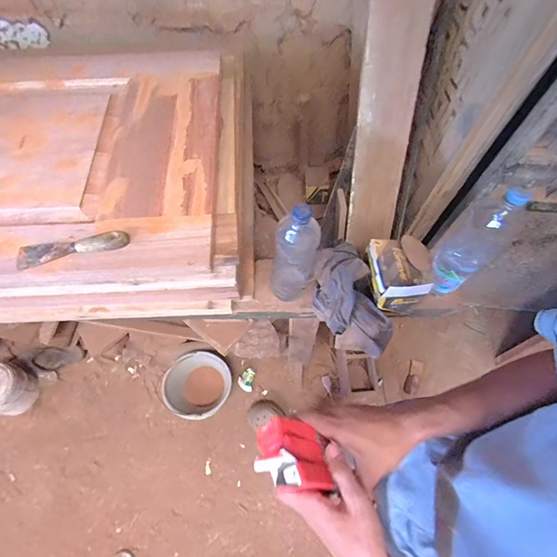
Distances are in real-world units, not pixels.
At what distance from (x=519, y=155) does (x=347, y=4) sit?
84.7 centimetres

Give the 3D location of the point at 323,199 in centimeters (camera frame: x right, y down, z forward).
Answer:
(20.5, -35.8, 153.6)

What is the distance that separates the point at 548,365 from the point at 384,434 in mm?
204

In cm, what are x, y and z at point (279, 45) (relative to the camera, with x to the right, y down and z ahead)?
(0.4, -83.1, 120.8)

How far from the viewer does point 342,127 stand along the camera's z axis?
1.428 meters

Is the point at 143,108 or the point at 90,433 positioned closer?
the point at 143,108

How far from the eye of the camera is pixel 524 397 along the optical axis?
389mm

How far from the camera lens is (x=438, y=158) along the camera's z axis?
99.1cm

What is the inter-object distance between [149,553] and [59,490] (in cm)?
43.9

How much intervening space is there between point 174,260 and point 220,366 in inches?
35.67

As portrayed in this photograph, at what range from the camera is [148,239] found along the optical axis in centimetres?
57.6

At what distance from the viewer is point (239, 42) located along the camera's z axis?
1191 millimetres

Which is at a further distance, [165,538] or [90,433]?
[90,433]

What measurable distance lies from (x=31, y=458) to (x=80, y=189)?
131.1cm

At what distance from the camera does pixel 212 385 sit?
142.8 centimetres

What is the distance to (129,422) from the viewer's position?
141.8 centimetres

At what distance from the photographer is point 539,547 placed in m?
0.240

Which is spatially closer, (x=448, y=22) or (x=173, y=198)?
(x=173, y=198)

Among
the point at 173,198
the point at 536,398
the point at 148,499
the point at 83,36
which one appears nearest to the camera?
the point at 536,398

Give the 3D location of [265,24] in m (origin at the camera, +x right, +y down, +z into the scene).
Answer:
(-0.045, -0.864, 1.154)

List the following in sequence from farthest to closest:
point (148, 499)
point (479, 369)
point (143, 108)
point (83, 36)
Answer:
point (479, 369)
point (148, 499)
point (83, 36)
point (143, 108)

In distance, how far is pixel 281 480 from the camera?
1.114 feet

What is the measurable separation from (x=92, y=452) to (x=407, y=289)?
141.1 cm
